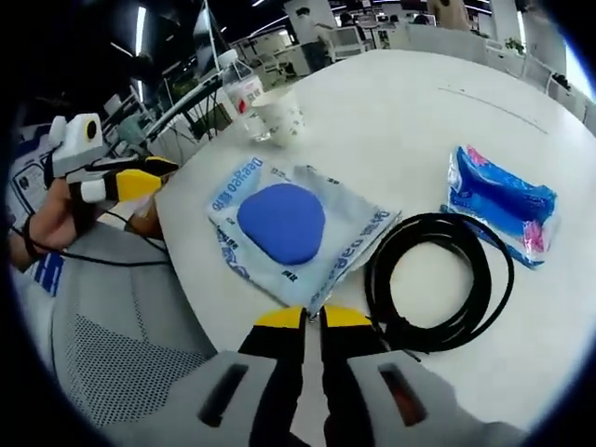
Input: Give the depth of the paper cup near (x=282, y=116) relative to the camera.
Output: 0.239 m
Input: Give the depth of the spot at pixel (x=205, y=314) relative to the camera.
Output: 0.164 m
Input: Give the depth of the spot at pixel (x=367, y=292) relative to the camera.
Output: 0.131 m
